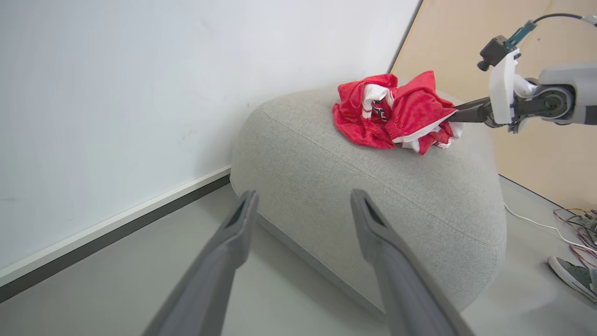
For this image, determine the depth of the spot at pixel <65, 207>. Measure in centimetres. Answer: 38.5 cm.
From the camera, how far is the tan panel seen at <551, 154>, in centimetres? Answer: 121.6 cm.
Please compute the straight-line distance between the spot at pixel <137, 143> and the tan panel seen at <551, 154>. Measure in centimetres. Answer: 191.7 cm.
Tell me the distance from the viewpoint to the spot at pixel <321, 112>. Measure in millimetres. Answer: 478 mm.
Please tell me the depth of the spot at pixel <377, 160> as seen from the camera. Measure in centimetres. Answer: 40.3 cm.
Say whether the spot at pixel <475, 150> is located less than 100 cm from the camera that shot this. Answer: Yes.
